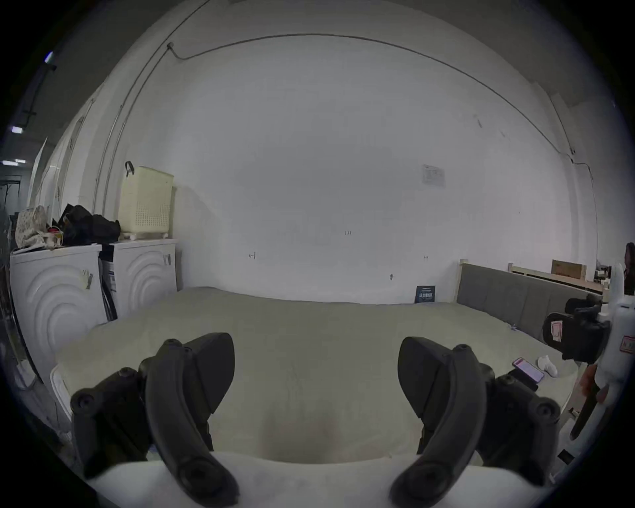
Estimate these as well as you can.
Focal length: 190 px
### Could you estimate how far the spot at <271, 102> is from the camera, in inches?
The depth is 44.4 in.

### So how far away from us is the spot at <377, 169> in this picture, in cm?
119.2 cm, roughly.

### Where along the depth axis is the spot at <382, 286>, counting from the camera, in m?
1.255 m, roughly.

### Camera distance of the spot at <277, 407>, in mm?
That's 345 mm.

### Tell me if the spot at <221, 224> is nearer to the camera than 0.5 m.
No

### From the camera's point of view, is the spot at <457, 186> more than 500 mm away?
Yes

